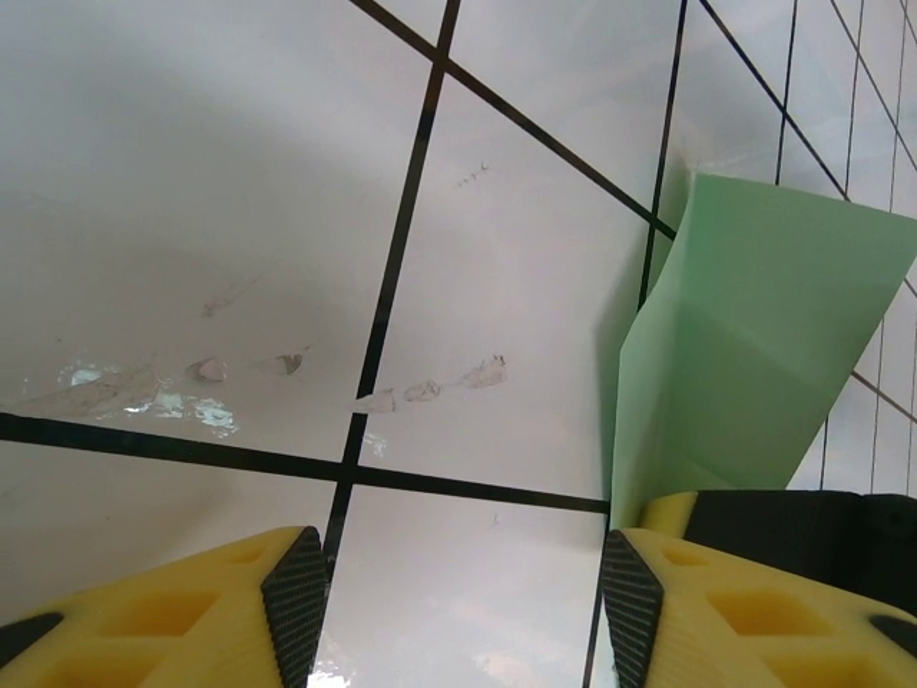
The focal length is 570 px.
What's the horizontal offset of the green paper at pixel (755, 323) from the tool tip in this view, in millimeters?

110mm to the right

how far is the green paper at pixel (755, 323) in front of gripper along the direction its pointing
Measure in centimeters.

12.4cm

